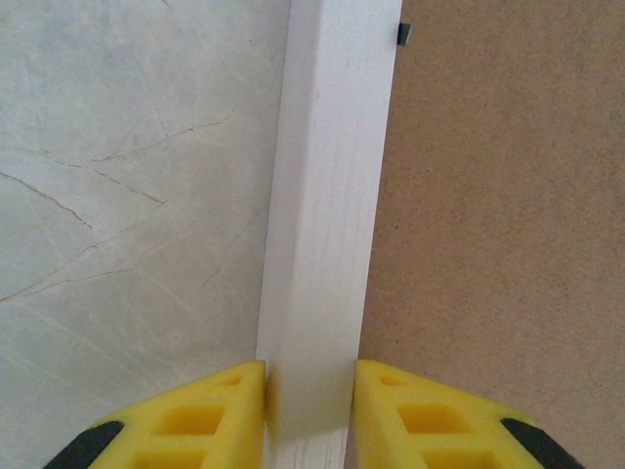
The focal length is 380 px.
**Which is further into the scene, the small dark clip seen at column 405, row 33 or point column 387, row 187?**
Point column 387, row 187

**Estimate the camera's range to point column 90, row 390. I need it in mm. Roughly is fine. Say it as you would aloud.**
Ninety-four millimetres

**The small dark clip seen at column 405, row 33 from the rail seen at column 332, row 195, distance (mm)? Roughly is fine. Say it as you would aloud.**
Thirty-seven millimetres

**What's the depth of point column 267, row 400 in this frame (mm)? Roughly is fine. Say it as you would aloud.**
Eighty-eight millimetres

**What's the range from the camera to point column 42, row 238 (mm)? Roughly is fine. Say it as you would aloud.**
Eighty-six millimetres

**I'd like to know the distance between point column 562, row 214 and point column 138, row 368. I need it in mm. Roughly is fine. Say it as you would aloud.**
One hundred forty-one millimetres

